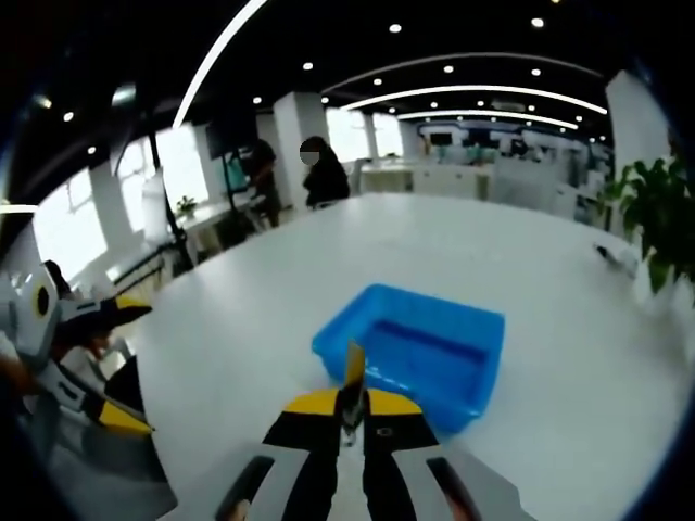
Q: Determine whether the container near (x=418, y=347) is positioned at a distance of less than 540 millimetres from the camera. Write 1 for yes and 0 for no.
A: 1
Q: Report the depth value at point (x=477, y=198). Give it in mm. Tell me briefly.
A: Point (x=477, y=198) has a depth from the camera of 2212 millimetres.
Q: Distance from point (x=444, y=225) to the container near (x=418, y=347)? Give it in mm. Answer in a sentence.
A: Between the container near (x=418, y=347) and point (x=444, y=225), the distance is 466 millimetres.
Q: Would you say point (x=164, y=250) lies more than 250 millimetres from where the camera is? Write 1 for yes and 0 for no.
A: 1
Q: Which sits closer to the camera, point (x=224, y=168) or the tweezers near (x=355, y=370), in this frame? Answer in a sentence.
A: Point (x=224, y=168) and the tweezers near (x=355, y=370) differ in depth, and the closer of them is the tweezers near (x=355, y=370).
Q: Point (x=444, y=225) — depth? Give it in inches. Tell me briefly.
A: The distance between the lens and point (x=444, y=225) is 24.2 inches.
